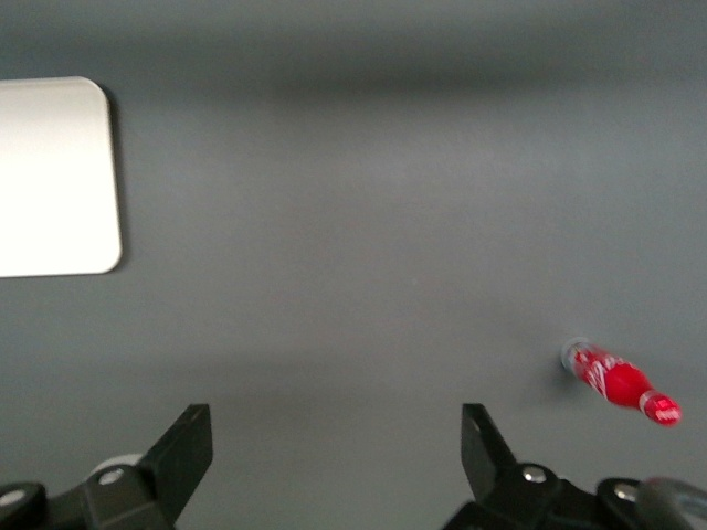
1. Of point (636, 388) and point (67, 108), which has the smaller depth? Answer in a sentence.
The nearer one is point (636, 388).
